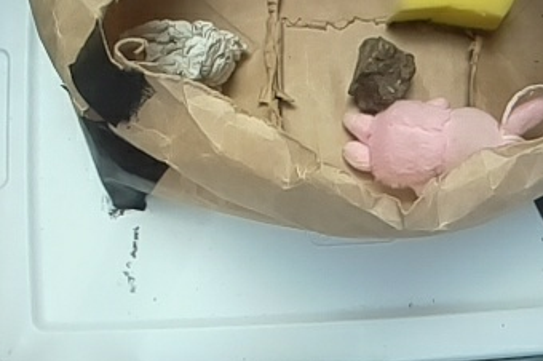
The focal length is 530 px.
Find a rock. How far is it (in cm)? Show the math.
Pixel: (387, 69)
Endpoints: (373, 112), (391, 43)
Size in the image = √((391 - 373)² + (112 - 43)²) = 71 px
Actual size ≈ 3.6 cm
Distance from the camera = focal length · actual size / size in the image = 530 · 3.6 / 71 = 26.9 cm
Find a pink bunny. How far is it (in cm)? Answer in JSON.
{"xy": [414, 141], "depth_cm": 25.0}
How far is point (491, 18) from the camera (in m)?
0.260
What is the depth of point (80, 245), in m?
0.290
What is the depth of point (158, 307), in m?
0.285
